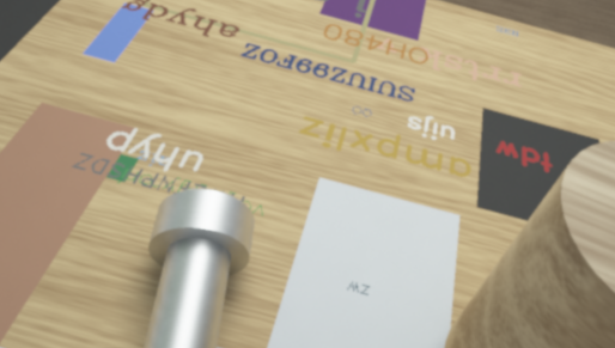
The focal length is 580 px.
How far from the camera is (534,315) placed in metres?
0.134

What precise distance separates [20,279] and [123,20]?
0.428 ft

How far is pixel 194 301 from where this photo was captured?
168 mm

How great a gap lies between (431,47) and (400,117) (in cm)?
5.6

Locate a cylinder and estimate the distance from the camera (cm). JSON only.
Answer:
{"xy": [614, 288], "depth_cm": 11.0}

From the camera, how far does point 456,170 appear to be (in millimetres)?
241

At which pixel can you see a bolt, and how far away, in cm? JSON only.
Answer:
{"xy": [189, 299], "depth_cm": 16.8}

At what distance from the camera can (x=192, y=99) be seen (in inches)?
9.76

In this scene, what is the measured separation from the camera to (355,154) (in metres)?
0.240

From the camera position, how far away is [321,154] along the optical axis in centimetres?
23.8

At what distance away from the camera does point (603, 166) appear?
130 mm

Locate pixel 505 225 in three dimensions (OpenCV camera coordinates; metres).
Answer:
(0.079, 0.021, 0.227)

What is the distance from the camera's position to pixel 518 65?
29.0 cm

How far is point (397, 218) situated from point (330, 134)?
0.156 feet

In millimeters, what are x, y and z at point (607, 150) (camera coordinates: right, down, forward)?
(72, -6, 134)
